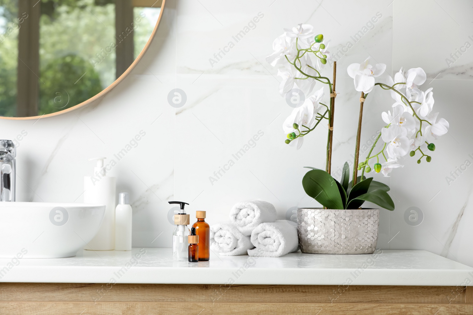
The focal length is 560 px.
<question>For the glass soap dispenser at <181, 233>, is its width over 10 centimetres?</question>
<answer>no</answer>
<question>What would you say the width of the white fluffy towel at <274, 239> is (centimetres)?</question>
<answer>8.9</answer>
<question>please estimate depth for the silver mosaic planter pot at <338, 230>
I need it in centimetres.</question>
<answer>144.9</answer>
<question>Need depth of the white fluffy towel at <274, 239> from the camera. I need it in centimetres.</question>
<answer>141.7</answer>
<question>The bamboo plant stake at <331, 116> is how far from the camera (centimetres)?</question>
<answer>150.7</answer>
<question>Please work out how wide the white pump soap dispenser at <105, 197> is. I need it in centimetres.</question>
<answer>8.3</answer>
